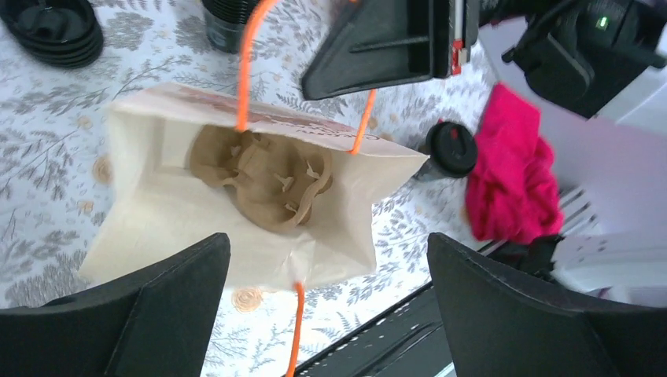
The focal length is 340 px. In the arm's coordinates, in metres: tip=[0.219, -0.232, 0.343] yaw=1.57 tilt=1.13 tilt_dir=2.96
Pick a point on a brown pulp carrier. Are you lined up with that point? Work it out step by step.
Brown pulp carrier: at (263, 176)
Spot straight below the gripper: (244, 256)
Offset right in the picture: about 0.004 m
Offset up in the picture: about 0.085 m
Picture right, in the arm's axes = (cos(yaw), sin(yaw)) = (cos(1.57), sin(1.57)) = (0.001, 1.000)
Picture up, in the arm's axes = (-sin(yaw), cos(yaw)) = (-1.000, 0.001)
Move = offset right * picture right + offset up * picture up = 0.004 * (0.001, 1.000) + 0.085 * (-1.000, 0.001) = (-0.085, 0.004) m
New position = tip + move = (0.219, -0.232) + (-0.085, 0.004) = (0.134, -0.228) m
Distance to move = sqrt((-0.085)^2 + 0.004^2) = 0.085 m
Lined up (within 0.02 m)? 0.085 >= 0.02, so no
